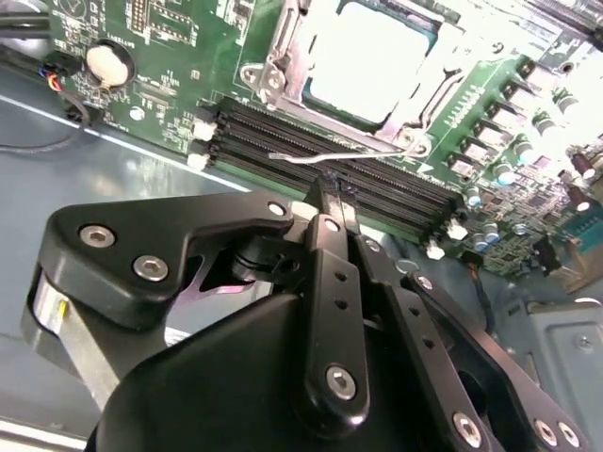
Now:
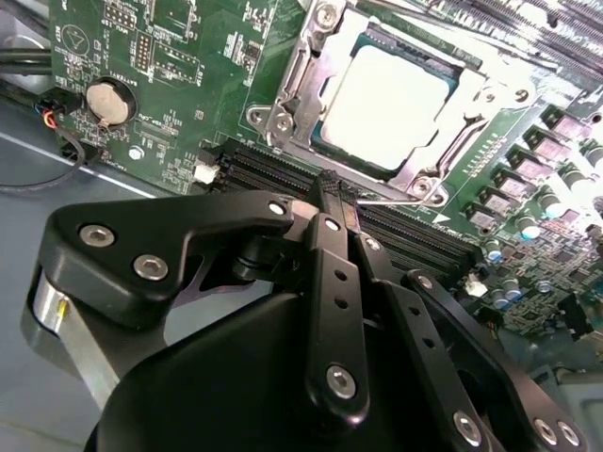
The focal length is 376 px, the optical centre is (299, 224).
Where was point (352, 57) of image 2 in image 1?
[338, 14]
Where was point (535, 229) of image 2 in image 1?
[511, 175]
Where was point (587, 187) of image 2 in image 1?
[558, 134]
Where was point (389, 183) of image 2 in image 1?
[376, 135]
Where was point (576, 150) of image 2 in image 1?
[548, 99]
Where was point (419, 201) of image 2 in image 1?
[404, 151]
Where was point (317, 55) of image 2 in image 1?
[304, 12]
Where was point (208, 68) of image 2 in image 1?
[202, 28]
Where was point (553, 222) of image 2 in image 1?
[528, 169]
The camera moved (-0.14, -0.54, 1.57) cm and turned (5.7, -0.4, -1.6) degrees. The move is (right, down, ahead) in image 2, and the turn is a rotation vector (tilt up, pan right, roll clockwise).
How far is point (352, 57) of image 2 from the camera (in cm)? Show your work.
Same point in image 1: (338, 14)
Lens distortion: small
Corrected for the turn = (338, 14) rotated by (-5.7, 0.4, 1.6) degrees = (344, 62)
Shift in x = 344 - 352 = -8 px, too small to triangulate
Depth by eye ≈ 14.1 cm
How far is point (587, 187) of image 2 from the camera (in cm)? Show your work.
Same point in image 1: (558, 134)
Lens distortion: small
Corrected for the turn = (558, 134) rotated by (-5.7, 0.4, 1.6) degrees = (559, 180)
Shift in x = 559 - 587 = -28 px
Pixels from centre = 559 - 299 = 260 px
Depth = (focal length · move right - pixels from centre · move ahead) / shift = (376 · (-0.14) - 260 · 1.57) / (-28) = (-52.64 - 408.2) / (-28) = -460.84 / (-28) = 16.5 cm
